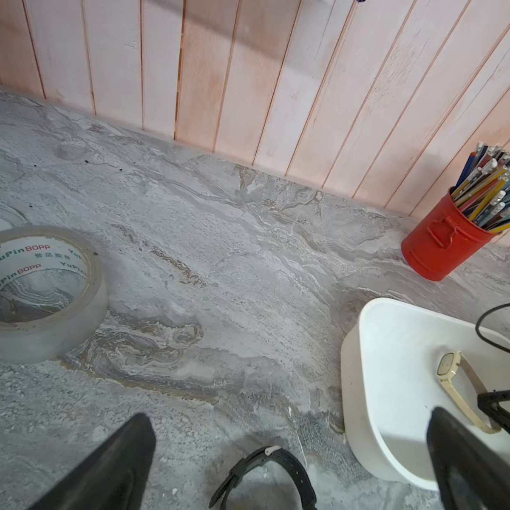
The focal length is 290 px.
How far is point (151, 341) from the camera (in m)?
0.267
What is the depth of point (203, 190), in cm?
40.5
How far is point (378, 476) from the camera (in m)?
0.254
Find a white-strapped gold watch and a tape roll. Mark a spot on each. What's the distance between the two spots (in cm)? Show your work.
White-strapped gold watch: at (454, 360), depth ≈ 34.6 cm
Tape roll: at (23, 250), depth ≈ 24.3 cm
Offset across the image ≈ 44.3 cm
Depth offset = 34.6 − 24.3 = 10.3 cm
Total distance = √(offset across the image² + depth offset²) = √(44.3² + 10.3²) = 45.5 cm
